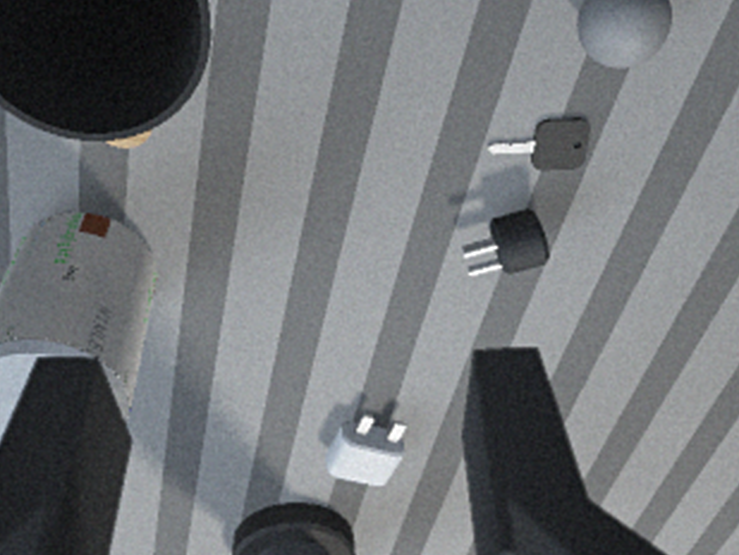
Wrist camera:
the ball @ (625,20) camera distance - 34.5 cm
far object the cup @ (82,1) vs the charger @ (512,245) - the charger
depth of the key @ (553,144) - 41.7 cm
